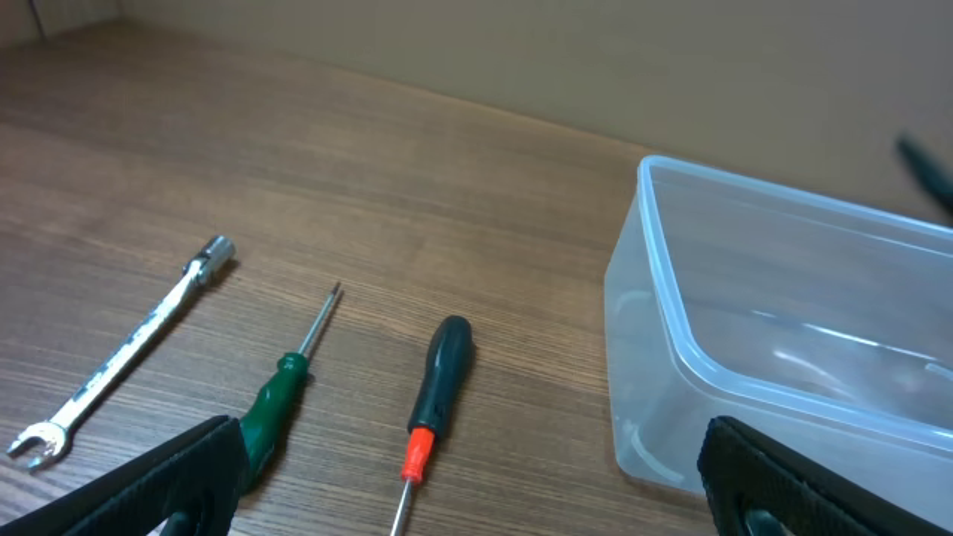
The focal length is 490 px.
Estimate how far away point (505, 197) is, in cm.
42.8
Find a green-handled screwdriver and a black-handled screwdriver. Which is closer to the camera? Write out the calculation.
Green-handled screwdriver: at (265, 417), depth ≈ 22.0 cm
Black-handled screwdriver: at (451, 343), depth ≈ 26.9 cm
Compare the depths: 22.0 < 26.9
Closer to the camera: green-handled screwdriver
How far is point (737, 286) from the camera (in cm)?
36.4
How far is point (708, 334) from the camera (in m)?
0.339
